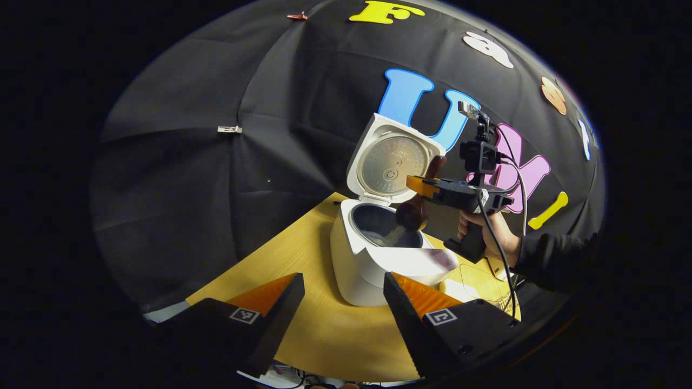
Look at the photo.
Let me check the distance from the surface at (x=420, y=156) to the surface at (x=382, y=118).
~16.5cm.

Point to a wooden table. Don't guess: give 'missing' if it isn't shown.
(x=324, y=329)

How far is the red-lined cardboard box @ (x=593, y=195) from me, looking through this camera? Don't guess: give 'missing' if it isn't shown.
missing

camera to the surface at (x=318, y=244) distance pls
~46.6cm.

